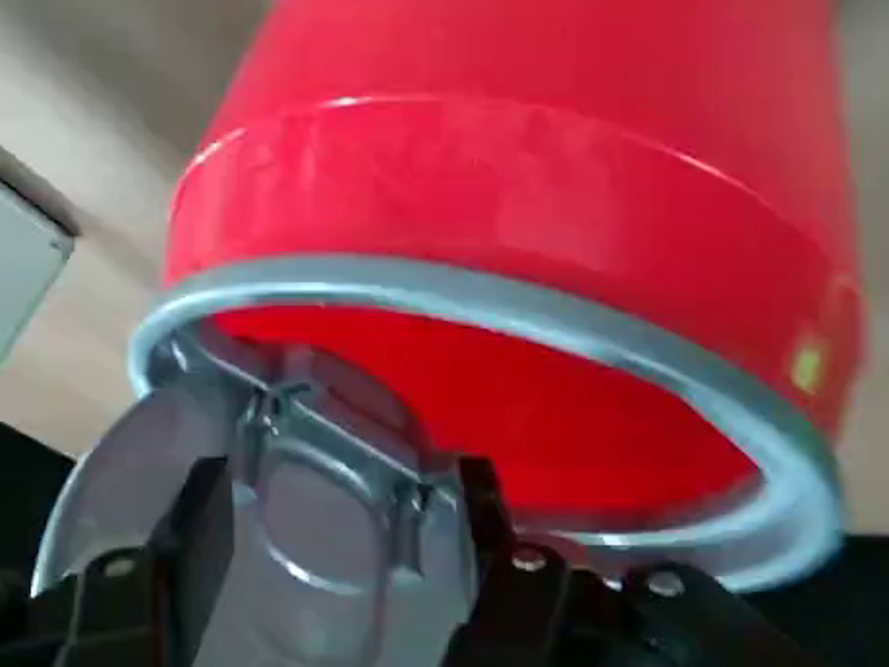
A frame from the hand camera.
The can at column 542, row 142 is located 82 mm from the end effector's fingertips.
